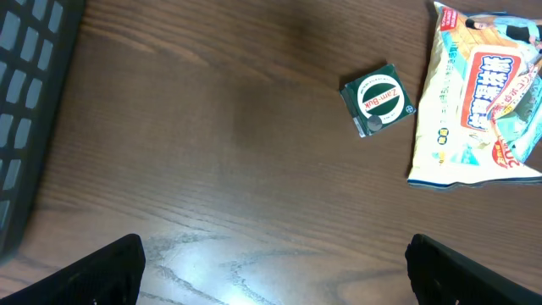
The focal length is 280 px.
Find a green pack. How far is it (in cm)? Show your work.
Position in the image: (375, 97)
Edge pixels: (351, 113), (403, 87)
Size in pixels = √((403 − 351)² + (113 − 87)²) = 58 px
Physical size ≈ 6.6 cm
Distance = focal length × physical size / size in pixels = 280 × 6.6 / 58 = 31.9 cm
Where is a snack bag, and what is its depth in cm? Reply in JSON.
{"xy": [478, 132], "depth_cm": 29.6}
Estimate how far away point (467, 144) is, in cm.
29.9
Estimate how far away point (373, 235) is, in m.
0.32
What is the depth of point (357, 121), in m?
0.31
